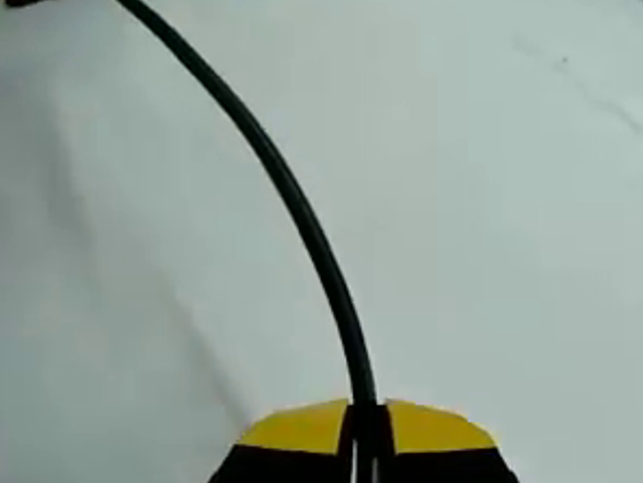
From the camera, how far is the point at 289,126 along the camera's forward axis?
31.1 cm

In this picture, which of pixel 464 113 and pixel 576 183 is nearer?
pixel 576 183

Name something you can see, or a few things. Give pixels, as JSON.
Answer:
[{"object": "cable", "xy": [276, 165]}]

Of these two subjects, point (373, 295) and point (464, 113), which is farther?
point (464, 113)

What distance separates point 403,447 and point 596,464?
16.4 centimetres

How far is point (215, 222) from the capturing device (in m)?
0.253

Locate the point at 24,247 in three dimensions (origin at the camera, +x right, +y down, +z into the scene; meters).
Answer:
(-0.171, 0.009, 0.226)

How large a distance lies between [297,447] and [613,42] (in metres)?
0.671

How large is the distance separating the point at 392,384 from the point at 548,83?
1.149 ft

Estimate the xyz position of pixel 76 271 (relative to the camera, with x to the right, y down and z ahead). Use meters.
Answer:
(-0.131, 0.020, 0.222)

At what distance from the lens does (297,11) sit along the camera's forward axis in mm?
432

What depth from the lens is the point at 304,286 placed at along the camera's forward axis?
0.233m

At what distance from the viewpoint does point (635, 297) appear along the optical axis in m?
0.240

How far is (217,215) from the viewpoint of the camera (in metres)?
0.257

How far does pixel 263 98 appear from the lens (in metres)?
0.329

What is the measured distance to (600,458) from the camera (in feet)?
0.587

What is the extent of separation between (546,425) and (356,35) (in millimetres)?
370

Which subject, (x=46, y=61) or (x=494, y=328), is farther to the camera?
(x=46, y=61)
